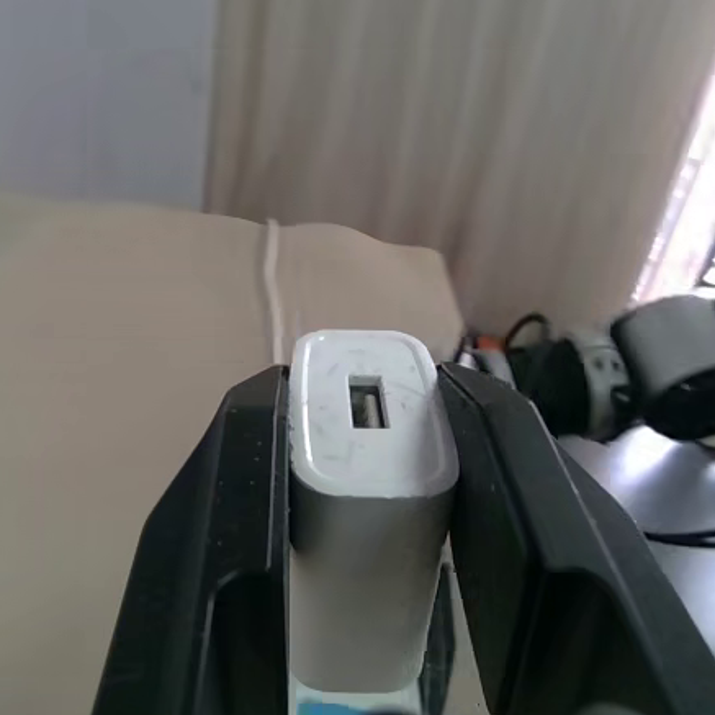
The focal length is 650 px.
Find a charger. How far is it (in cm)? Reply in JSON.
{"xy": [372, 468], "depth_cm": 7.9}
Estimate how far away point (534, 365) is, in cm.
36.1
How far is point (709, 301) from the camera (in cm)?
34.6
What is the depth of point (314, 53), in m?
1.355
